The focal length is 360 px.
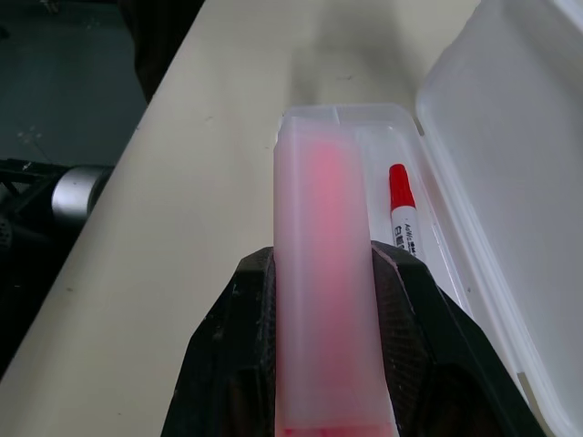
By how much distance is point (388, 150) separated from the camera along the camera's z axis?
0.23 meters

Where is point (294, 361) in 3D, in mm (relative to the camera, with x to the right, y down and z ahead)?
(2, 31, 78)

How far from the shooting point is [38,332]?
159mm

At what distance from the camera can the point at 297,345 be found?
79 mm

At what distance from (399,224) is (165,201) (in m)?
0.13

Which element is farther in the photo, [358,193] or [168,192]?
[168,192]

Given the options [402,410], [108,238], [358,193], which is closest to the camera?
[402,410]

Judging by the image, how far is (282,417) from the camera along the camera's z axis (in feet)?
0.25

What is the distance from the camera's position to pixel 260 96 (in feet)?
0.82

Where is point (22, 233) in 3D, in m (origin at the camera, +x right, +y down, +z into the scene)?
(-0.198, 0.011, 0.266)

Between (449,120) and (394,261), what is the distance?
171 millimetres

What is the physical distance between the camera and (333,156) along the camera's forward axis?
0.10m

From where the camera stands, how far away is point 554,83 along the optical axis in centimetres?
14.7

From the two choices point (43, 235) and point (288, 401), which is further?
point (43, 235)

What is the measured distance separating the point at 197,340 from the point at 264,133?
184 mm

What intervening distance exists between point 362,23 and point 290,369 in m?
0.30

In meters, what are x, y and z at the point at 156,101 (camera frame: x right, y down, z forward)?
(-0.089, -0.079, 0.243)

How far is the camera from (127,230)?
0.620 feet

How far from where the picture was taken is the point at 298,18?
30.0 centimetres

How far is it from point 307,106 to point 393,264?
0.609 ft

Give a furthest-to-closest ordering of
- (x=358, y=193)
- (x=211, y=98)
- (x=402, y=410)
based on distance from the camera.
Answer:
(x=211, y=98)
(x=358, y=193)
(x=402, y=410)

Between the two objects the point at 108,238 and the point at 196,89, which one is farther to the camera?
the point at 196,89

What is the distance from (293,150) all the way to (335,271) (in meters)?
0.04
